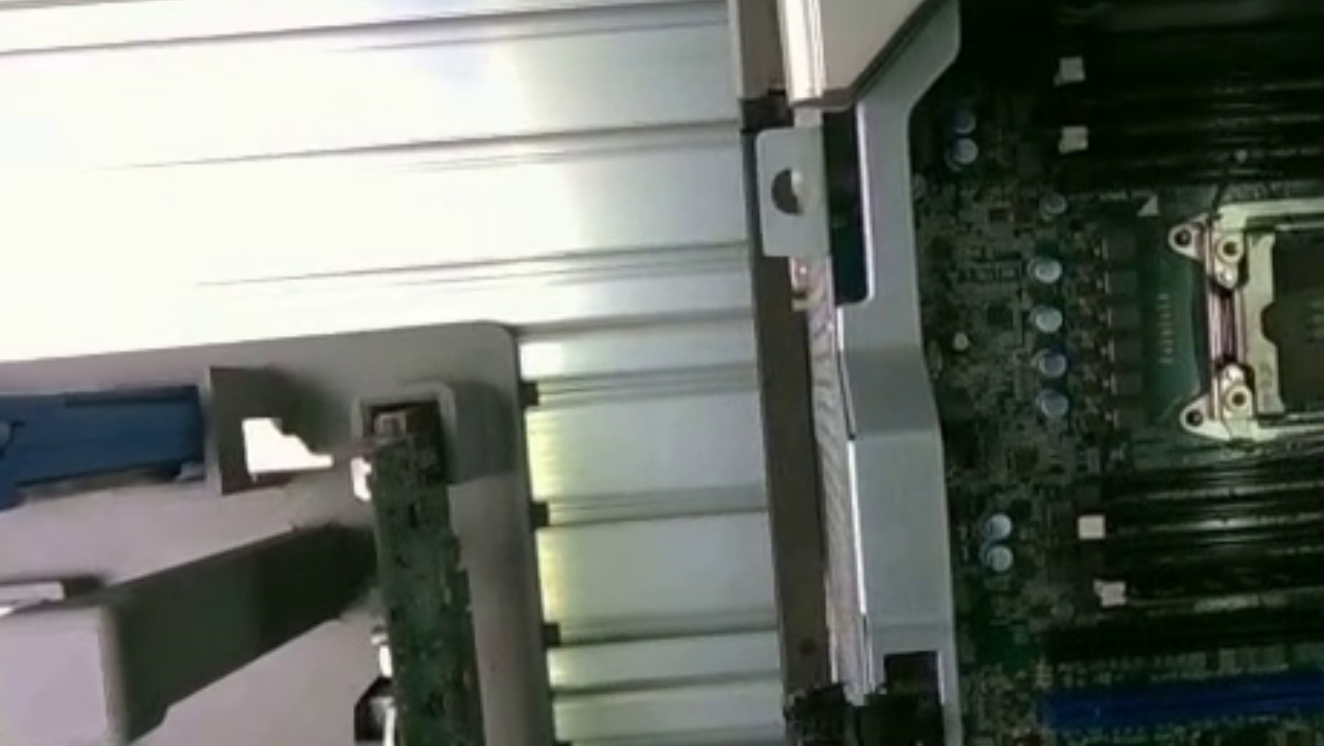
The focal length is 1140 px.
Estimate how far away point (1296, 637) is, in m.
0.354
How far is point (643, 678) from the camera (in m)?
0.373
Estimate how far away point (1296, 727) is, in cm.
35.7
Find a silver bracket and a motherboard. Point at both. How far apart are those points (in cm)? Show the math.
Silver bracket: pixel (790, 156), depth ≈ 21.7 cm
Motherboard: pixel (1322, 321), depth ≈ 35.0 cm
Offset across the image ≈ 16.6 cm
Depth offset = 35.0 − 21.7 = 13.3 cm
Straight-line distance = √(offset across the image² + depth offset²) = √(16.6² + 13.3²) = 21.3 cm
